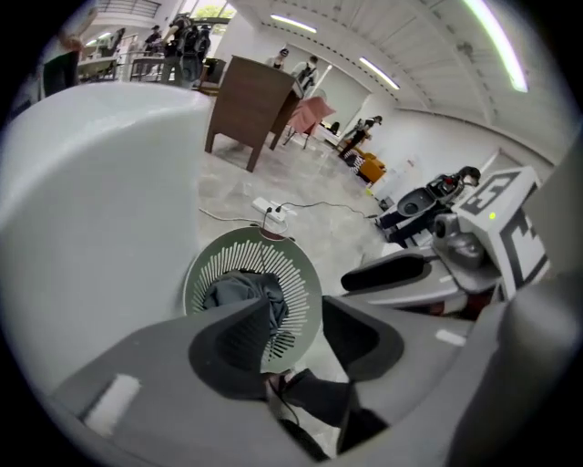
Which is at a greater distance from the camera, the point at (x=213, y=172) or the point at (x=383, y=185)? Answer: the point at (x=383, y=185)
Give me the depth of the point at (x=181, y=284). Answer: 0.22 meters
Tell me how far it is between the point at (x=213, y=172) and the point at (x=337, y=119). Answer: 5.08 meters
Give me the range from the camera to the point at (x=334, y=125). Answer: 3.99 meters
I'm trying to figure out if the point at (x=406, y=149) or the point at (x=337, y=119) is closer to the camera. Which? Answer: the point at (x=406, y=149)
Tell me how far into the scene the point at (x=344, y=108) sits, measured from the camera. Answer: 3.53 meters
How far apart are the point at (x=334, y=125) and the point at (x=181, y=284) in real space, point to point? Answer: 5.63 meters
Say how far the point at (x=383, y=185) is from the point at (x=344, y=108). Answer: 3.35 meters
